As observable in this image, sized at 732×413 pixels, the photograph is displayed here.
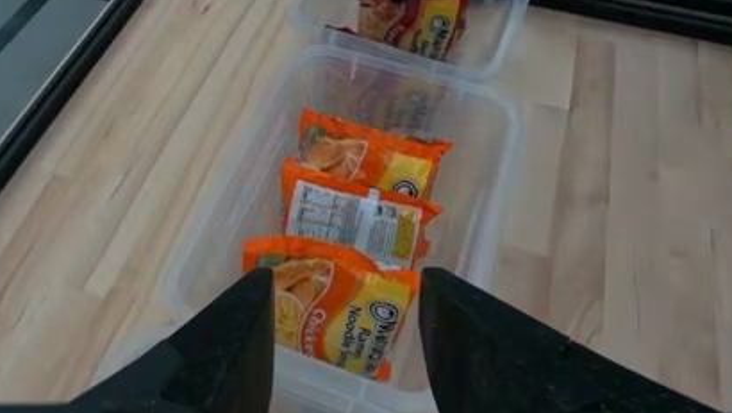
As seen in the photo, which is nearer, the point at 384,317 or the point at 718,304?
the point at 384,317

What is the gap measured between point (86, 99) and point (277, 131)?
0.292 m

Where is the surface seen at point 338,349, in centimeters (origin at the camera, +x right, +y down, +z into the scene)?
(-1.9, 9.6, 39.1)

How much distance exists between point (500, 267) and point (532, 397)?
0.486m

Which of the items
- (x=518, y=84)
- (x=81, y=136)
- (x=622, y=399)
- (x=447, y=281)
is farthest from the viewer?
(x=518, y=84)

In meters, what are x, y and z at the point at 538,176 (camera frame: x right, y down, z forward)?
(0.171, -0.031, 0.603)

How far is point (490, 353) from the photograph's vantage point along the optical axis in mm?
78

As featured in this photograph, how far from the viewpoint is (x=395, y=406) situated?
326mm

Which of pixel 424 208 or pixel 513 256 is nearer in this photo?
pixel 424 208

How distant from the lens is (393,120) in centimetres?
49.3

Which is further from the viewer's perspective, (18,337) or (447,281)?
(18,337)

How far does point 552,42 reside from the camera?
71.6 cm

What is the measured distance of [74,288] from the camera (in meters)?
0.488

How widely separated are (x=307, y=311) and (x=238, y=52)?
0.391 meters

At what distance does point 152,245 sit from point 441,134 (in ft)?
0.916

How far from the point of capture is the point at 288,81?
459mm

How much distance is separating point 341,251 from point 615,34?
1.731 ft

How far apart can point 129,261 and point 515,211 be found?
1.205ft

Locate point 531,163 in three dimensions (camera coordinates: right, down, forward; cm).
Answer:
(16.6, -4.4, 61.1)

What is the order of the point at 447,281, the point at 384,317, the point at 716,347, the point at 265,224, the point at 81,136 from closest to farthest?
the point at 447,281
the point at 384,317
the point at 265,224
the point at 716,347
the point at 81,136

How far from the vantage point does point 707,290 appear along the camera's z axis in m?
0.549

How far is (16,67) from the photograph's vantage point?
70.72 inches

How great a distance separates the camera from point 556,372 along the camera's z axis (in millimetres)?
69
